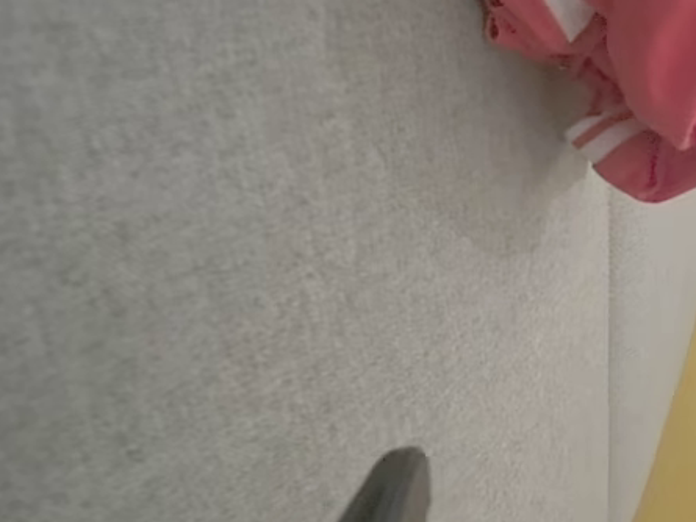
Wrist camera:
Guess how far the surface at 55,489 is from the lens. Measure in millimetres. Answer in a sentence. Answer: The surface at 55,489 lies at roughly 117 millimetres from the camera.
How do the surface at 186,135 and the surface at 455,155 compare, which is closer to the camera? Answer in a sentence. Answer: Between the surface at 186,135 and the surface at 455,155, the lens is nearest to the surface at 186,135.
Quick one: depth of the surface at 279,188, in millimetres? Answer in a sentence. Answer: Seen from the camera, the surface at 279,188 lies at a depth of 148 millimetres.
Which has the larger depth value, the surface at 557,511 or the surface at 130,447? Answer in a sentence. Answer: Of the surface at 557,511 and the surface at 130,447, the one sitting further away is the surface at 557,511.
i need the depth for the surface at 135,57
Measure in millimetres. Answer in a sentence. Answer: The surface at 135,57 sits 124 millimetres from the camera.
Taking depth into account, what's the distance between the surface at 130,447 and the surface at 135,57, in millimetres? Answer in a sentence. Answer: The surface at 130,447 and the surface at 135,57 sit about 56 millimetres from each other.
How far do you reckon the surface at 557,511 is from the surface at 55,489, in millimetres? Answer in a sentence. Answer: The 3D distance between the surface at 557,511 and the surface at 55,489 comes to 240 millimetres.
